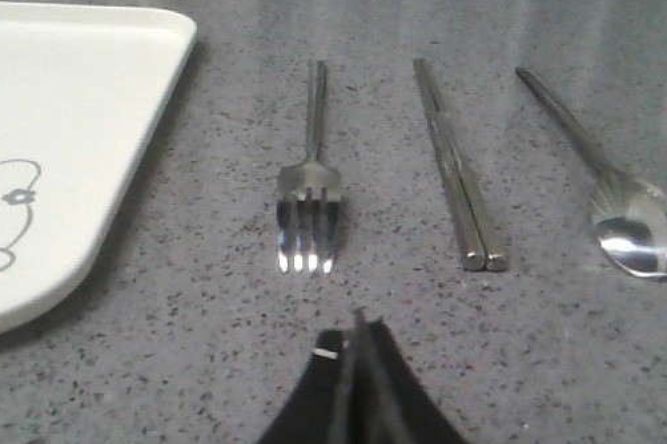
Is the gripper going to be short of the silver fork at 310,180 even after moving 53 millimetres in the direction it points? yes
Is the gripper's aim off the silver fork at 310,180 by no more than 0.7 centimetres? no
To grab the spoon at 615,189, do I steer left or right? Hmm, right.
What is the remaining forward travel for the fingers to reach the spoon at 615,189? About 155 millimetres.
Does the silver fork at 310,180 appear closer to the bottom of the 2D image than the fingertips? No.
